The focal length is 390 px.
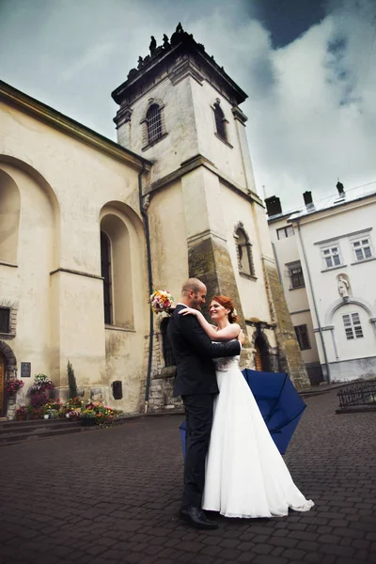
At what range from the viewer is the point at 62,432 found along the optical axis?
1114cm

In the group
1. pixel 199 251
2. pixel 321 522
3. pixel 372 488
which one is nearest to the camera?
pixel 321 522

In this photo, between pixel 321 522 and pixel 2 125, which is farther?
pixel 2 125

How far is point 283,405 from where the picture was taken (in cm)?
415

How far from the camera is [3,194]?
1523 centimetres

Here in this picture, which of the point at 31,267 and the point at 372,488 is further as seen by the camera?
the point at 31,267

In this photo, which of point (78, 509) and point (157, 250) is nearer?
point (78, 509)

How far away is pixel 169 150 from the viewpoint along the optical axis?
20500 millimetres

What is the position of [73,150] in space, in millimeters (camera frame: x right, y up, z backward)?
(-5134, 5895, -17328)

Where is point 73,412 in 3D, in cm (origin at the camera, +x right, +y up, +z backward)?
(-369, -421, -1247)

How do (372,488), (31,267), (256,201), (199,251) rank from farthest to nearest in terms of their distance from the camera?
(256,201) > (199,251) > (31,267) > (372,488)

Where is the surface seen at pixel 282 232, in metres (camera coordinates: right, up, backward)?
(7.67, 4.01, -31.31)

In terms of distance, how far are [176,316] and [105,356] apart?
13138 mm

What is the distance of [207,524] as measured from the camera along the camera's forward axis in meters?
3.02

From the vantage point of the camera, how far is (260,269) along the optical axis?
831 inches

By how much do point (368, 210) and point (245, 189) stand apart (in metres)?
9.50

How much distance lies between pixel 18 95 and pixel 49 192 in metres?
3.88

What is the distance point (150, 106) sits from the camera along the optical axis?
2272 cm

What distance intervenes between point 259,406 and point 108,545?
6.42 ft

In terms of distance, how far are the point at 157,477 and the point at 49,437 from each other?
664cm

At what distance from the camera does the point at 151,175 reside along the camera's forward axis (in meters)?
20.9

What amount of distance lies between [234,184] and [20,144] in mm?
10742

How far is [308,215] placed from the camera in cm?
2742
